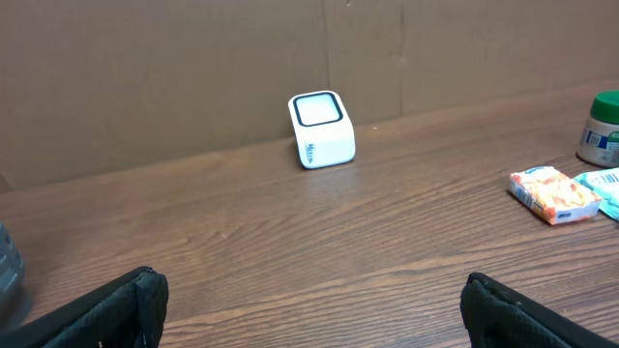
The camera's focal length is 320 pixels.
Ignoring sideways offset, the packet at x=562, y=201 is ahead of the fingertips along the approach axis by 21 centimetres.
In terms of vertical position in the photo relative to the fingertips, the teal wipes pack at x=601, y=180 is further up.
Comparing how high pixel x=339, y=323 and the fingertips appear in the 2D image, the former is lower.
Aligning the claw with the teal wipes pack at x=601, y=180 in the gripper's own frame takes 33 centimetres to the right and 9 centimetres down.
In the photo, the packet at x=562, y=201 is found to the right of the gripper.
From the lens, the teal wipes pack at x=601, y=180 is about 35 centimetres away.
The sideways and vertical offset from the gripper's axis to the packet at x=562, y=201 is 27 centimetres to the right and 10 centimetres down.
